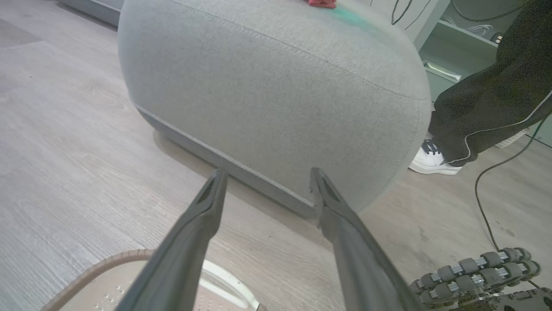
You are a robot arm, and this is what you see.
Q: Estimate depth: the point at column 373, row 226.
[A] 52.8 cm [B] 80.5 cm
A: [A] 52.8 cm
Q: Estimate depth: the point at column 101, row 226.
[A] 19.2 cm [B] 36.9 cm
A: [B] 36.9 cm
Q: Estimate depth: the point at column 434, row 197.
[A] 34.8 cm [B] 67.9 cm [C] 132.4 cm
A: [B] 67.9 cm
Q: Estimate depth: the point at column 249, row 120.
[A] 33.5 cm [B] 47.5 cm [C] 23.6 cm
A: [A] 33.5 cm
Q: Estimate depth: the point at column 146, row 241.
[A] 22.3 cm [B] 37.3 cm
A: [B] 37.3 cm
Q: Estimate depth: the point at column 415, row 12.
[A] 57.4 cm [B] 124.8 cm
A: [B] 124.8 cm
